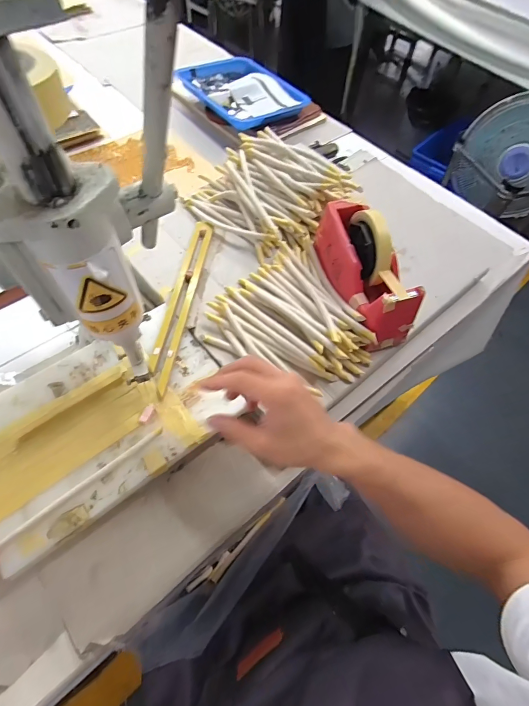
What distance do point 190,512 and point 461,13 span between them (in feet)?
6.516

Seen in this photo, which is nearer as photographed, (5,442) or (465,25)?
(5,442)

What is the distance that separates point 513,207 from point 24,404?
69.37 inches

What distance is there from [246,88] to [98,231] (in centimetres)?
78.6

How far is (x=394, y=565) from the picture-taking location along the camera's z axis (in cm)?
57.7

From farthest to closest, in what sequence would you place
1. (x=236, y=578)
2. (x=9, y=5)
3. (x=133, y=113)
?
1. (x=133, y=113)
2. (x=236, y=578)
3. (x=9, y=5)

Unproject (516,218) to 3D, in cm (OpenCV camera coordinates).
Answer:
(102.9, -54.8, 149.0)

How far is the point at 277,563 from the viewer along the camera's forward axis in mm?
632

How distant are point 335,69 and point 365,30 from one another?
0.667 ft

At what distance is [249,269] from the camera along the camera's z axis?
0.570 metres

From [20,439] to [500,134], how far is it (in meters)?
1.619

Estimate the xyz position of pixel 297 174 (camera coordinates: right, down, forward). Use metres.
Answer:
(0.054, -0.289, 0.591)

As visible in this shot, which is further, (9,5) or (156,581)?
(156,581)

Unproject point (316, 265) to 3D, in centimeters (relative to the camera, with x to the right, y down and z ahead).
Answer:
(7.8, -13.3, 55.4)

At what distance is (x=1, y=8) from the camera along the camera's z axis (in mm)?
157

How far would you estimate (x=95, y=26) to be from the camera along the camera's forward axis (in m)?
1.089

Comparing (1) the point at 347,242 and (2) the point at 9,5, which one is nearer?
(2) the point at 9,5

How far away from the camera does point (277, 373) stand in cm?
33.7

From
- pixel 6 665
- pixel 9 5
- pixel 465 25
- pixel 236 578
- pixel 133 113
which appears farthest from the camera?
pixel 465 25

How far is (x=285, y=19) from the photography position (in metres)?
1.547

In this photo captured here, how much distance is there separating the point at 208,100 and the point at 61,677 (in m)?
0.994

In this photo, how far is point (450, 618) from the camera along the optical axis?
0.516 metres

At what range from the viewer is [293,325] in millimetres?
485
